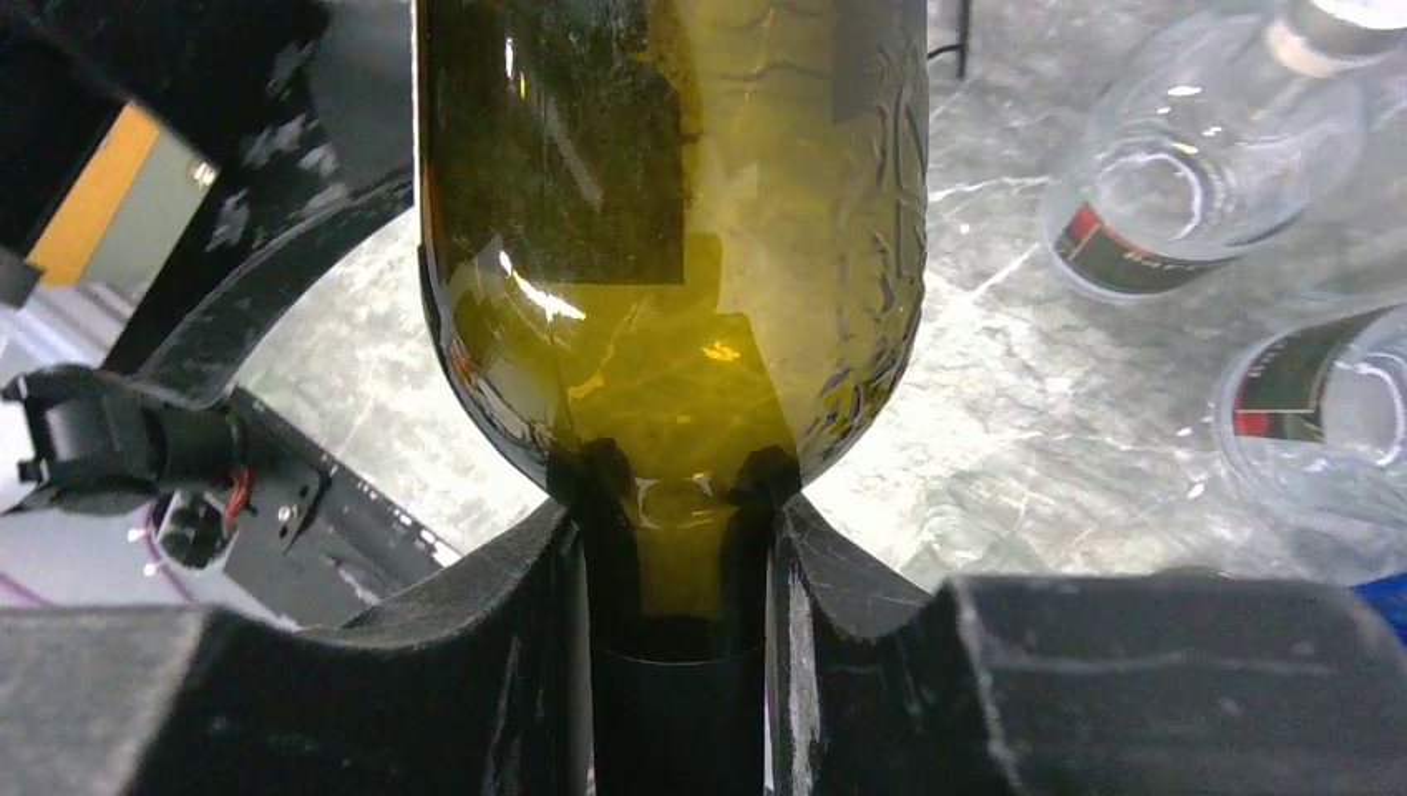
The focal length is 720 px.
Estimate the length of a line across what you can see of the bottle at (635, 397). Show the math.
Physical size ≈ 6.2 cm
Endpoints: (460, 397), (888, 397)
Apparent size = 888 - 460 = 428 px
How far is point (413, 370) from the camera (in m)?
0.514
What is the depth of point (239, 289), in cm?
14.5
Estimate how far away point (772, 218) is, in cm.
8.6
